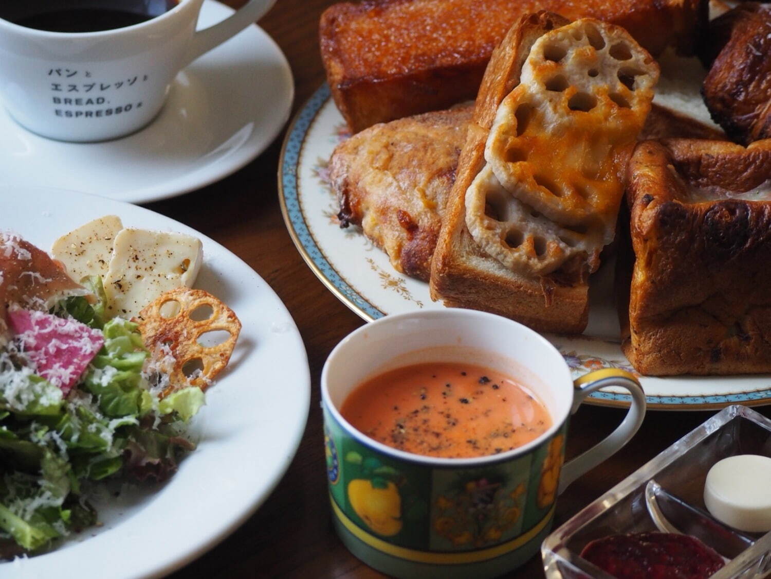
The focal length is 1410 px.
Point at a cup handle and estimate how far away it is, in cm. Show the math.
Position in the image: (618, 433)
Endpoints: (558, 493), (626, 371)
Size in the image = √((626 − 558)² + (493 − 371)²) = 140 px
Physical size ≈ 4.7 cm
Distance = focal length × physical size / size in the image = 1410 × 4.7 / 140 = 47.3 cm
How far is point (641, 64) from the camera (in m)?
0.591
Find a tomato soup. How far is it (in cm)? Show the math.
Position in the image: (446, 410)
Endpoints: (343, 404), (550, 418)
Size in the image = √((550 − 343)² + (418 − 404)²) = 207 px
Physical size ≈ 6.9 cm
Distance = focal length × physical size / size in the image = 1410 × 6.9 / 207 = 47.0 cm
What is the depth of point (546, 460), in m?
0.448
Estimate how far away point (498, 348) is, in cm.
48.4
